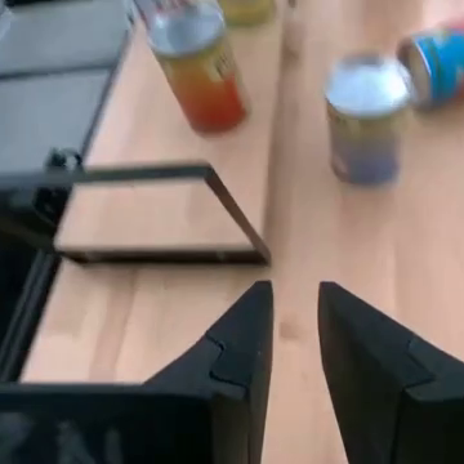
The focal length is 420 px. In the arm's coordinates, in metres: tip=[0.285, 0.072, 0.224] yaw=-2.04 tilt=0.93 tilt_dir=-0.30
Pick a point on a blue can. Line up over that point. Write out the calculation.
Blue can: at (459, 57)
Where the gripper would land: (342, 423)
Error right in the image ≈ 0.141 m
Error up in the image ≈ 0.297 m
Image right, in the arm's axes = (cos(yaw), sin(yaw)) = (cos(-2.04), sin(-2.04)) = (-0.452, -0.892)
Image up, in the arm's axes = (-sin(yaw), cos(yaw)) = (0.892, -0.452)
Move = error right × image right + error up × image up = 0.141 × (-0.452, -0.892) + 0.297 × (0.892, -0.452) = (0.201, -0.260) m
New position = tip + move = (0.285, 0.072) + (0.201, -0.260) = (0.486, -0.188) m
Distance to move = √(0.201² + (-0.260)²) = 0.329 m
Lined up before the move (within 0.02 m)? 0.329 ≥ 0.02, so no
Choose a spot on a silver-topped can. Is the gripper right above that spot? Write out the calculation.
Silver-topped can: at (367, 85)
Where the gripper would land: (342, 423)
Error right in the image ≈ 0.050 m
Error up in the image ≈ 0.234 m
Image right, in the arm's axes = (cos(yaw), sin(yaw)) = (cos(-2.04), sin(-2.04)) = (-0.452, -0.892)
Image up, in the arm's axes = (-sin(yaw), cos(yaw)) = (0.892, -0.452)
Move = error right × image right + error up × image up = 0.050 × (-0.452, -0.892) + 0.234 × (0.892, -0.452) = (0.186, -0.150) m
New position = tip + move = (0.285, 0.072) + (0.186, -0.150) = (0.471, -0.078) m
Distance to move = √(0.186² + (-0.150)²) = 0.239 m
Lined up (within 0.02 m)? 0.239 ≥ 0.02, so no
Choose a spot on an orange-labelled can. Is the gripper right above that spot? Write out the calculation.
Orange-labelled can: at (187, 36)
Where the gripper would land: (342, 423)
Error right in the image ≈ -0.087 m
Error up in the image ≈ 0.272 m
Image right, in the arm's axes = (cos(yaw), sin(yaw)) = (cos(-2.04), sin(-2.04)) = (-0.452, -0.892)
Image up, in the arm's axes = (-sin(yaw), cos(yaw)) = (0.892, -0.452)
Move = error right × image right + error up × image up = -0.087 × (-0.452, -0.892) + 0.272 × (0.892, -0.452) = (0.282, -0.045) m
New position = tip + move = (0.285, 0.072) + (0.282, -0.045) = (0.567, 0.027) m
Distance to move = √(0.282² + (-0.045)²) = 0.286 m
Lined up (within 0.02 m)? 0.286 ≥ 0.02, so no
